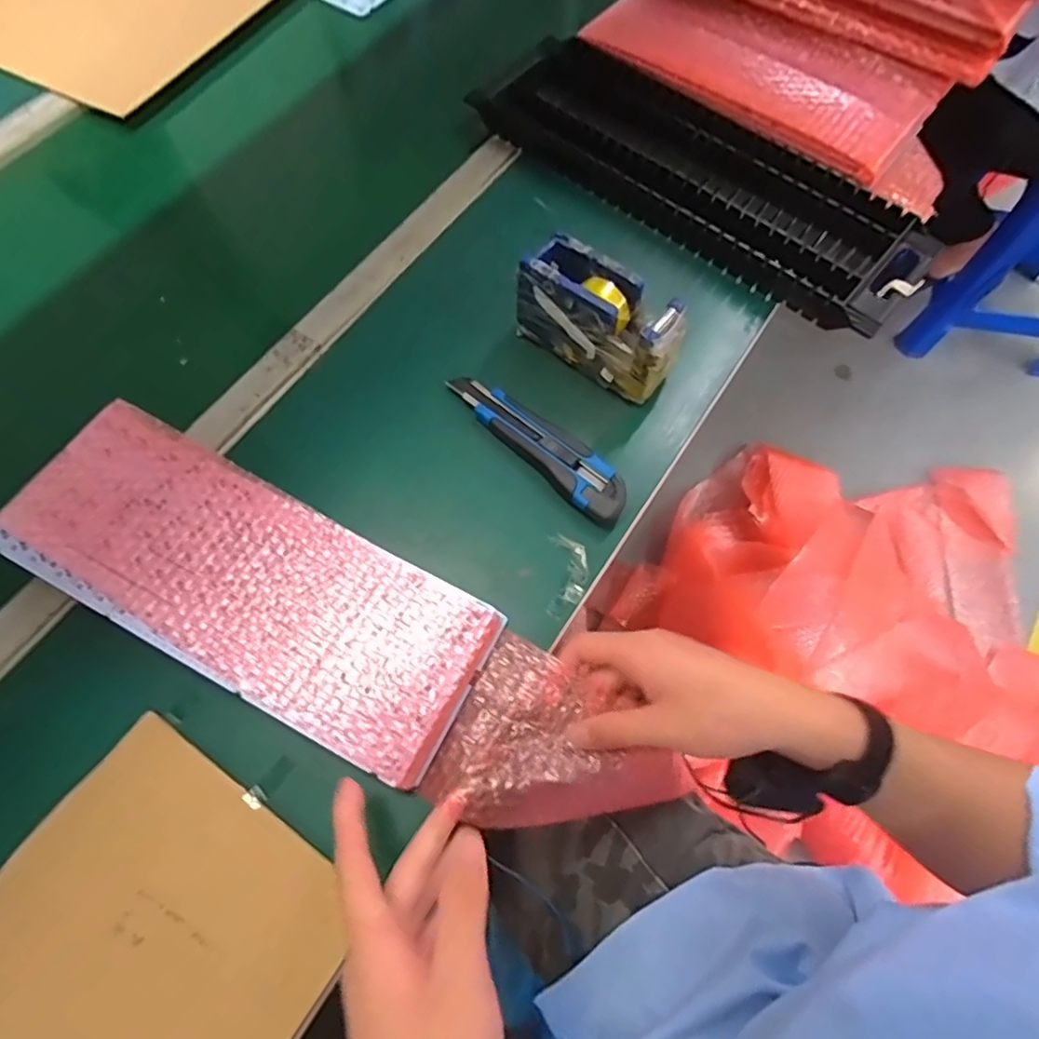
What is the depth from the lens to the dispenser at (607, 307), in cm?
48.8
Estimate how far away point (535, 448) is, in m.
0.471
